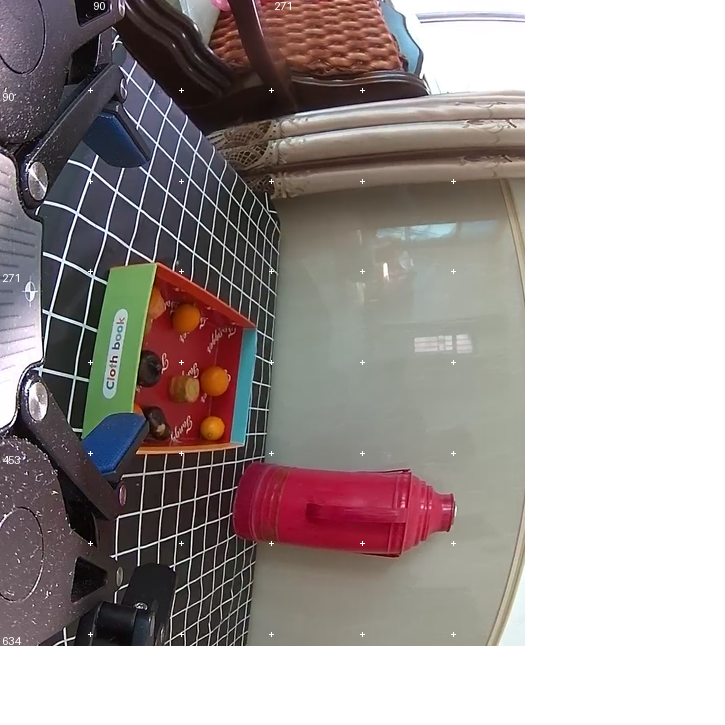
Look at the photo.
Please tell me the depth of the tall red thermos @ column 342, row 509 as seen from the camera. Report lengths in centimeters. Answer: 48.9 cm
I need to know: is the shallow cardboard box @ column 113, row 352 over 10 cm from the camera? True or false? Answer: True
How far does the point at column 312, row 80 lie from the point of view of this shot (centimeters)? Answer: 71.1 cm
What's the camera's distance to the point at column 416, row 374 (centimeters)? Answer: 65.5 cm
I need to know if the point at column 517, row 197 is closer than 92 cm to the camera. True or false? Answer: True
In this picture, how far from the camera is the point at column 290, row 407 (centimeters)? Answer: 71.7 cm
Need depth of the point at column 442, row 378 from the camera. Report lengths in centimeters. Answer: 63.6 cm
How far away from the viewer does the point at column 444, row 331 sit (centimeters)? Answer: 65.5 cm
